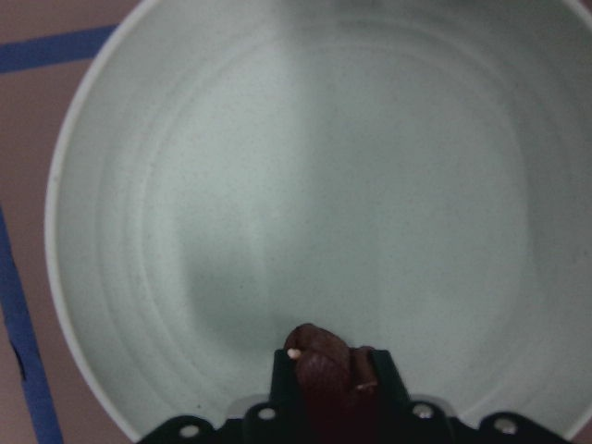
What's the depth of the point at (x=1, y=179) in this frame?
[A] 3in
[B] 6in
[C] 11in
[B]
i need the depth for the point at (x=459, y=181)
[A] 6in
[B] 11in
[A]
What distance is there between the point at (x=24, y=216) and the point at (x=459, y=181)?
[A] 2in
[B] 6in
[C] 3in
[B]
